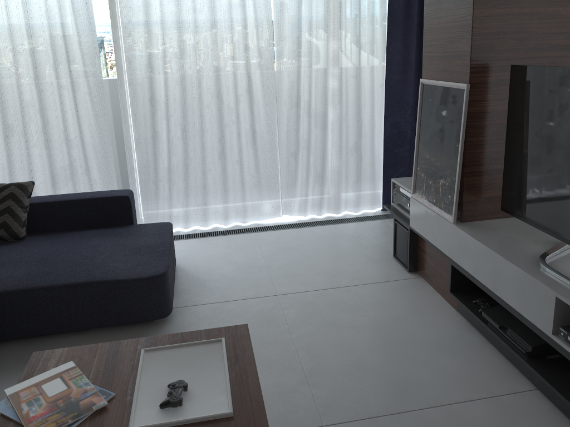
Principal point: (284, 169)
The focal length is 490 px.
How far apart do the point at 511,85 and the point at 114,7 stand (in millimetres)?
2800

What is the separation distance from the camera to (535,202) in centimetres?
217

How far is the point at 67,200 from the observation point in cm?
319

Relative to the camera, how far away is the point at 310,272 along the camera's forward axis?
10.3 feet

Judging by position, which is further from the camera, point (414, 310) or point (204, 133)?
point (204, 133)

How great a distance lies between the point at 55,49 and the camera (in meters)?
3.56

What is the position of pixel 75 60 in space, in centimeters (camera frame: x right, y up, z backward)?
(-154, 81, -362)

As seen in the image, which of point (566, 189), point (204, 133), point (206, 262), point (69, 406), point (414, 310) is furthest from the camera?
point (204, 133)

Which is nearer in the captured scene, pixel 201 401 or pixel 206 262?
pixel 201 401

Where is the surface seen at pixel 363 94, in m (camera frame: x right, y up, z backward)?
(0.65, 0.62, -4.04)

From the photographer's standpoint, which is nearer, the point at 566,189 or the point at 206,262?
the point at 566,189

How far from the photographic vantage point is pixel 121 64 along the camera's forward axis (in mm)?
3734

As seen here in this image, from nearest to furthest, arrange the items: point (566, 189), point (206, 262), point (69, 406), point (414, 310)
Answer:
point (69, 406) < point (566, 189) < point (414, 310) < point (206, 262)

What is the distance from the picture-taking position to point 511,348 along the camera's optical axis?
208cm

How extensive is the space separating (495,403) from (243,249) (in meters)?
2.00

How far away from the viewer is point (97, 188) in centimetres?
383

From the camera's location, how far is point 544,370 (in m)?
1.94

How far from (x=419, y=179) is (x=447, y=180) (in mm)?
320

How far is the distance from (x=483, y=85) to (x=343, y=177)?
1.92 m

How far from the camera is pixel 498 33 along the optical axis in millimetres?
2311

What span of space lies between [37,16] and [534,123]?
3291 millimetres

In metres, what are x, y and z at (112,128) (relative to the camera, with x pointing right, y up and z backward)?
(-1.36, 0.32, -3.86)

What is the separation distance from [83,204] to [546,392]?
2752 mm
